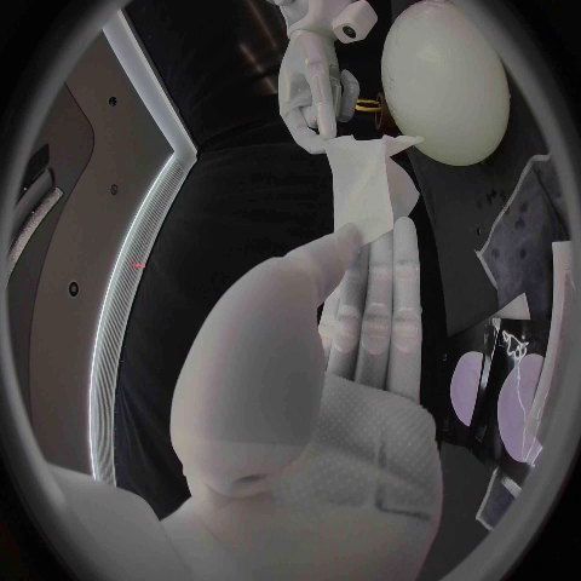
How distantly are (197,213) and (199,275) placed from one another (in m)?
0.382

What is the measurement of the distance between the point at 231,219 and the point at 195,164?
857 millimetres

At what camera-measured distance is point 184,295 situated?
73.8 cm

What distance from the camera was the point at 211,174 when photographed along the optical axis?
99.3 cm

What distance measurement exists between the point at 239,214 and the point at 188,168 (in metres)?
0.860

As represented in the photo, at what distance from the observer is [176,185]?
102.7 centimetres

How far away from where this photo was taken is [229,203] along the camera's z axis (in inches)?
33.32

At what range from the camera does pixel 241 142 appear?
1005mm

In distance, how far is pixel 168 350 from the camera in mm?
668

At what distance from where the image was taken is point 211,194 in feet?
3.015

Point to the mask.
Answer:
[363,187]

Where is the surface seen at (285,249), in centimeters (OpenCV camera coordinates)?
(-3.3, -14.2, 68.9)

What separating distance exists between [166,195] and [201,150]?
19.34 inches

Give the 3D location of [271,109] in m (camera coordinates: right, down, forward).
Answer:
(-0.146, -1.010, 0.871)

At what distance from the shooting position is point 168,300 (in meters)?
0.755

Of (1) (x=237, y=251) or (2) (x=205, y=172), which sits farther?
(2) (x=205, y=172)
